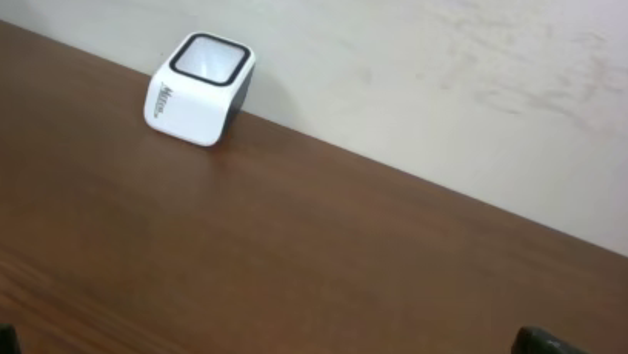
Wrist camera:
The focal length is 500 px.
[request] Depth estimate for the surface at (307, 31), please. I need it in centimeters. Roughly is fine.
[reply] 60 centimeters
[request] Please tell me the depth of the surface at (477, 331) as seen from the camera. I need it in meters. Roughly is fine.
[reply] 0.41 meters
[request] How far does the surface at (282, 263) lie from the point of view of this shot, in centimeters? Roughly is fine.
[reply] 41 centimeters
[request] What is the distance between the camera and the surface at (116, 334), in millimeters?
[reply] 298 millimeters
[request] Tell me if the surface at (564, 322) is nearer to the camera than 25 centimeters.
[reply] nope
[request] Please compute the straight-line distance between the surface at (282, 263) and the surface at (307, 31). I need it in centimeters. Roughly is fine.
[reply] 31 centimeters
